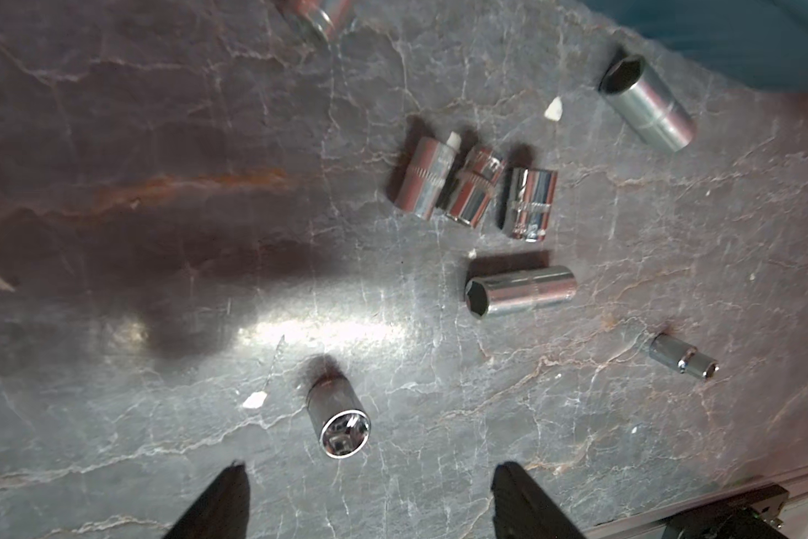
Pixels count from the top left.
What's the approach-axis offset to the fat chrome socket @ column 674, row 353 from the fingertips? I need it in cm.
11 cm

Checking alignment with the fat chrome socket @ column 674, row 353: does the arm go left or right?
right

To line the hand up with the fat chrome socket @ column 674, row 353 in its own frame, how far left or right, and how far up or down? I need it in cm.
right by 18 cm, then down by 5 cm

